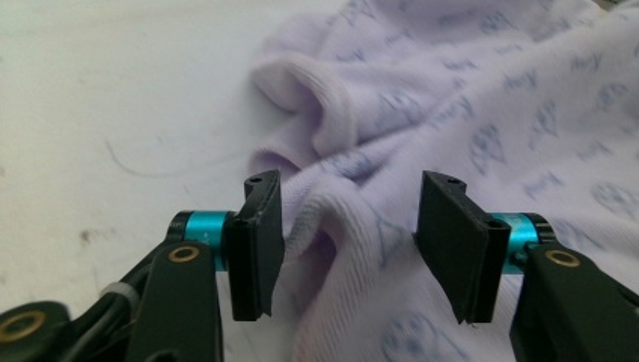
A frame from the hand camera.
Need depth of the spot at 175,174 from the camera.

approx. 15 cm

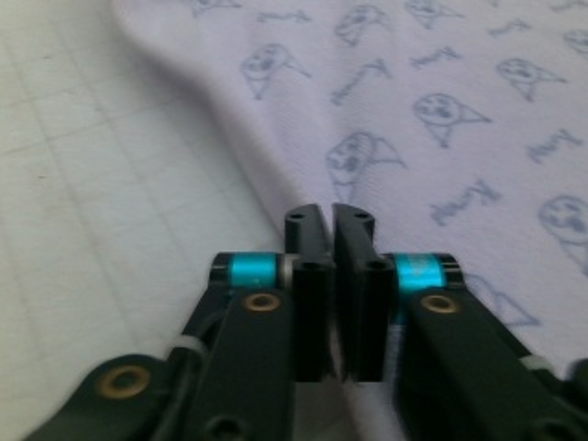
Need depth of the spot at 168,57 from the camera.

approx. 16 cm

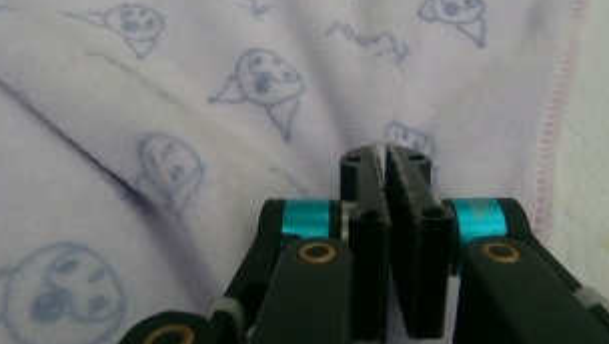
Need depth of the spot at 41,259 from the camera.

approx. 10 cm

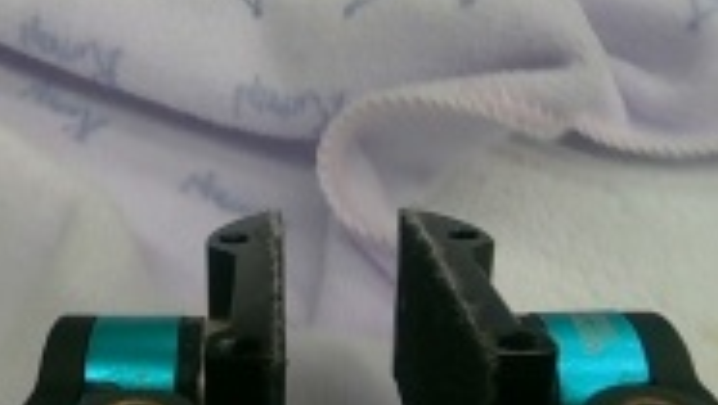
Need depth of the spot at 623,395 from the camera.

approx. 7 cm

